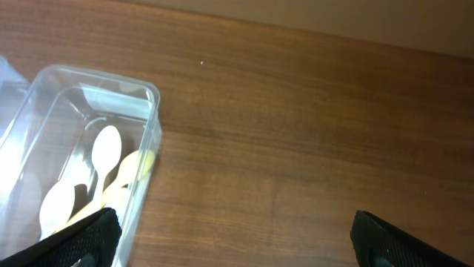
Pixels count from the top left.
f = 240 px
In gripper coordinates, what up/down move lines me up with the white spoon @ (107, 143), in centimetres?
down 7.3 centimetres

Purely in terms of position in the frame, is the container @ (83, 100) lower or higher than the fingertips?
higher

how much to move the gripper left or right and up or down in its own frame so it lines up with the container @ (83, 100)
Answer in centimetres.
left 20.2 centimetres / down 2.1 centimetres

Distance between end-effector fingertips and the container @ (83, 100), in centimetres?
30.8 centimetres

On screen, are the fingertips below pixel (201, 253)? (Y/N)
N

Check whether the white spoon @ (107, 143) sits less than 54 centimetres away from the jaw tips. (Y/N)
Y

